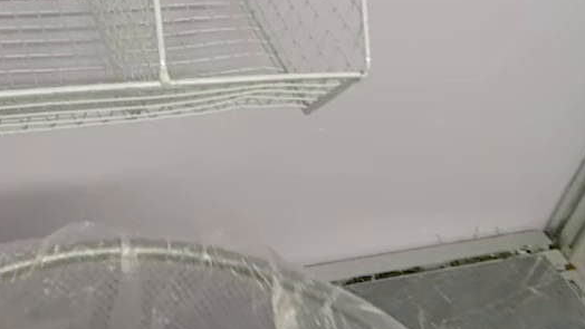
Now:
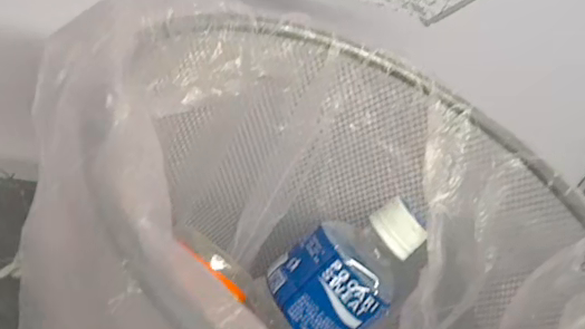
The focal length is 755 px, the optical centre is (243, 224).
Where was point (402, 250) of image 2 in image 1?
out of view
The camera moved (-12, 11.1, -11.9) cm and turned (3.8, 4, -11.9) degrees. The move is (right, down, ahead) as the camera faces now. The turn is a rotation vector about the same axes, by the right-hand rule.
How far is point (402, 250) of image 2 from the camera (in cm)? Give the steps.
Match in image 1: out of view, so can't triangulate
Depth by eye ≈ 42.5 cm
